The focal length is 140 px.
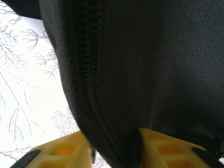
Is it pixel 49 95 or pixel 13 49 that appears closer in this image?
pixel 13 49

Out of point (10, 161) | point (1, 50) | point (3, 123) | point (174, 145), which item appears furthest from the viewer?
point (10, 161)

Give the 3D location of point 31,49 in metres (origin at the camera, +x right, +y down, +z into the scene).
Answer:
(-0.077, -0.032, 0.126)

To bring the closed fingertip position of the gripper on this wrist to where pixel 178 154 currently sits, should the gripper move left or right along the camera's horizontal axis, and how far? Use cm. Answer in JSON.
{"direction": "right", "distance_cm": 2.7}

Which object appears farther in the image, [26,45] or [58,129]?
[58,129]

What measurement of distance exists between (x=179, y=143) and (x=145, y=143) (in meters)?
0.02

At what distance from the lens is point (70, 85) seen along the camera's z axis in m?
0.06

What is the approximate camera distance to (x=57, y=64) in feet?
0.46

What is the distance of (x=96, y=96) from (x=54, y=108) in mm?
108

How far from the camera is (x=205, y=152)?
6.1cm

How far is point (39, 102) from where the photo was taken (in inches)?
5.91

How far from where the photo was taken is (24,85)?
0.14 meters

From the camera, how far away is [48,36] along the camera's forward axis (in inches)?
4.87

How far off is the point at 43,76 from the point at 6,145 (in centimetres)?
9.5

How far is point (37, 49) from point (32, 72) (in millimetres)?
24

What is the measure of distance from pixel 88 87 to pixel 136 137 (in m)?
0.05

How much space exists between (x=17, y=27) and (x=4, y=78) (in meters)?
0.05

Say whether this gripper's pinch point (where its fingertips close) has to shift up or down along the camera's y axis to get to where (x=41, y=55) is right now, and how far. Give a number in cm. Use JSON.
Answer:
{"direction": "up", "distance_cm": 6.3}

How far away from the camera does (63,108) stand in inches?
6.48

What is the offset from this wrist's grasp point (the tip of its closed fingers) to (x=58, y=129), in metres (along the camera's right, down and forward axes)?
(-0.072, 0.025, 0.081)

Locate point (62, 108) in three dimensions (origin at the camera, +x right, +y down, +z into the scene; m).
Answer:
(-0.061, 0.029, 0.164)

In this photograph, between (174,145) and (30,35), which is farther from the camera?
(30,35)

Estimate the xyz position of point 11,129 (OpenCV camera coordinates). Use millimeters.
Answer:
(-113, 50, 150)

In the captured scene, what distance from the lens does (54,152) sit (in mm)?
64

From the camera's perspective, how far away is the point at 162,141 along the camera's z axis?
0.07 m

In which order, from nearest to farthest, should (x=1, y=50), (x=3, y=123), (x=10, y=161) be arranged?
(x=1, y=50)
(x=3, y=123)
(x=10, y=161)

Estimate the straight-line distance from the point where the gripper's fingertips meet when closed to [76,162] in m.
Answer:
0.04
